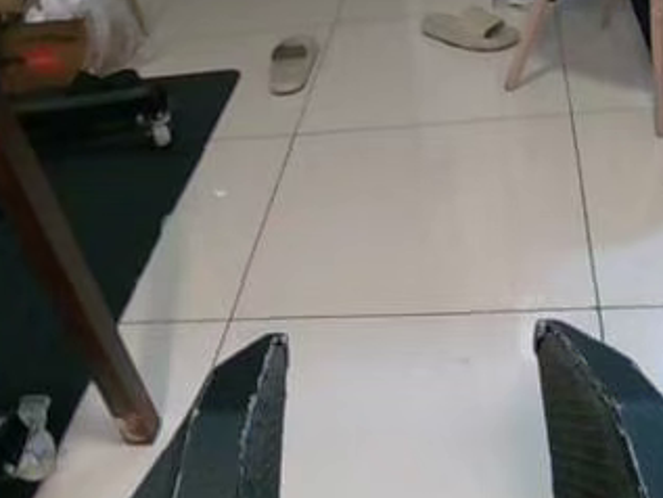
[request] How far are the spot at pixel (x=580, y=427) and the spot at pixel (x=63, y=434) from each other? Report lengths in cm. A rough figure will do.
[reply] It's about 112 cm.
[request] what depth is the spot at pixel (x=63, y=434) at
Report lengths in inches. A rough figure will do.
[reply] It's roughly 44 in from the lens.
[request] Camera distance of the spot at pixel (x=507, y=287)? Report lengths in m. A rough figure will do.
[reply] Close to 1.19 m.
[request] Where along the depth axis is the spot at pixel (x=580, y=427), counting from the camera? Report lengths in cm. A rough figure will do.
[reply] It's 10 cm away.
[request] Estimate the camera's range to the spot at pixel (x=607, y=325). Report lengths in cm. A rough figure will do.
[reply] Around 110 cm.
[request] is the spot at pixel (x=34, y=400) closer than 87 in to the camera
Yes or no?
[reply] yes
